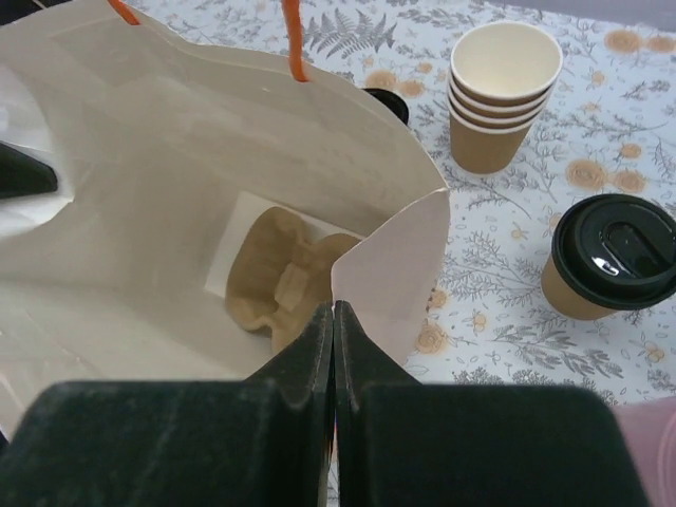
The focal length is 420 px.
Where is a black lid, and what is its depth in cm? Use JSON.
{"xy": [614, 248], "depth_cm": 28.9}
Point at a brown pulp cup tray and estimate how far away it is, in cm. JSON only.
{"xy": [278, 284], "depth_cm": 32.1}
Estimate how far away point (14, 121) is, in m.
0.183
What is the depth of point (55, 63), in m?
0.183
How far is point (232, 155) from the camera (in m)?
0.261
